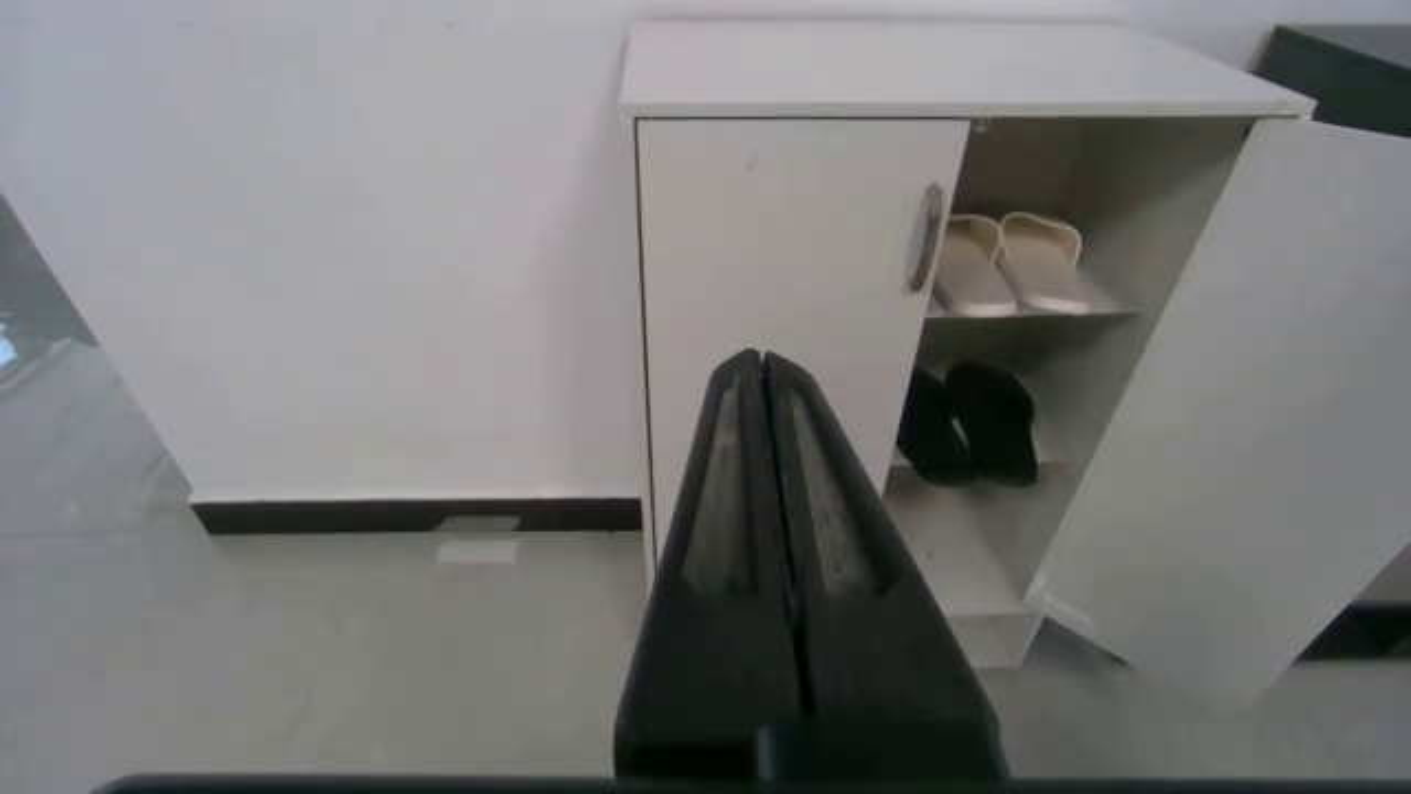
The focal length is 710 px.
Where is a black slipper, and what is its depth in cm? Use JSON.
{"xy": [993, 404], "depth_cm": 85.1}
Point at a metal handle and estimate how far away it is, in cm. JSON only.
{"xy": [933, 190], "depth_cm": 51.8}
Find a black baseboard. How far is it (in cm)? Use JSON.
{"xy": [380, 514], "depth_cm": 109.6}
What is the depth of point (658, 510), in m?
0.702
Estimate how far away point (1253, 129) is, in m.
0.529
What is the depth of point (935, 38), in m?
0.637
